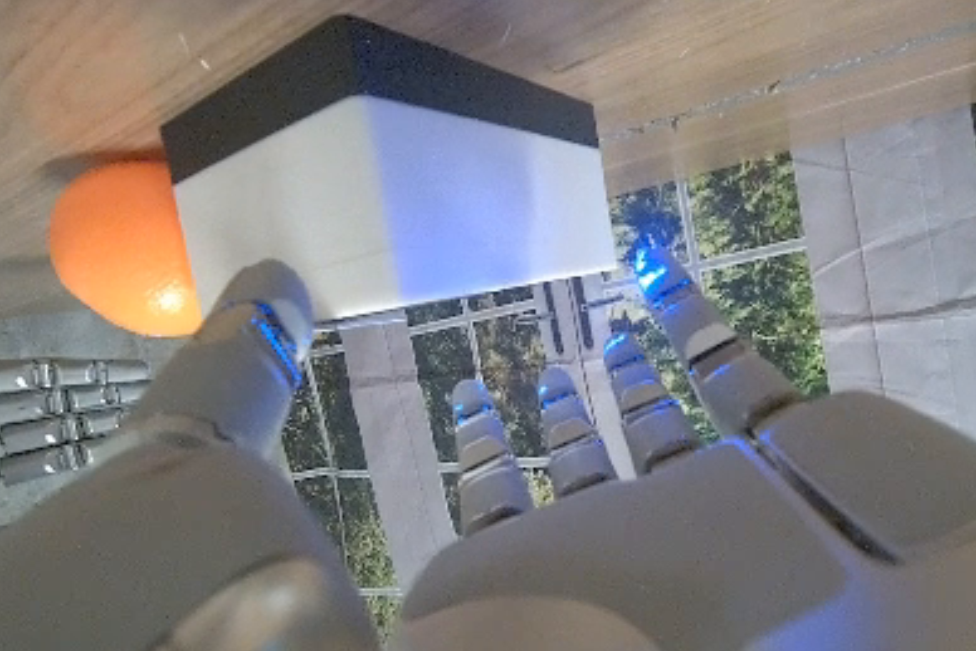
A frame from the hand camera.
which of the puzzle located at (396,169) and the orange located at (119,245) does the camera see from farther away orange
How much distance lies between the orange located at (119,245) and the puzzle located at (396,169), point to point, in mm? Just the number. 142
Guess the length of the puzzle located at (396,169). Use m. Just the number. 0.184
